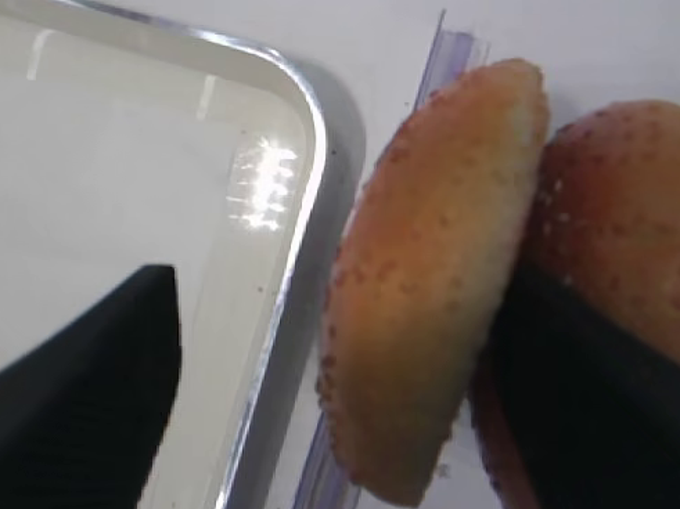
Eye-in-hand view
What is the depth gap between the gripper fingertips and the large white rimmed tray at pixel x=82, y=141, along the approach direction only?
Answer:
Along the gripper's pointing direction, the large white rimmed tray at pixel x=82, y=141 lies ahead of the fingertips by 0.108 m.
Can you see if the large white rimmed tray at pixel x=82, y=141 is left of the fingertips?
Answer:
yes
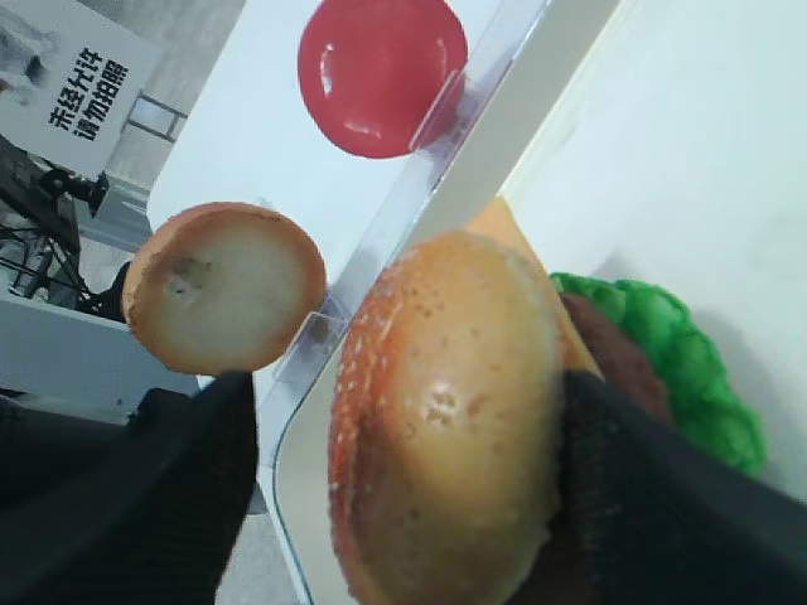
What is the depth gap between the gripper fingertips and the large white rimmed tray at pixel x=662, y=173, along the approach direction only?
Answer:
Along the gripper's pointing direction, the large white rimmed tray at pixel x=662, y=173 lies ahead of the fingertips by 0.108 m.
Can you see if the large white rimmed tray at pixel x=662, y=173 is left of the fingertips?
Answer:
no
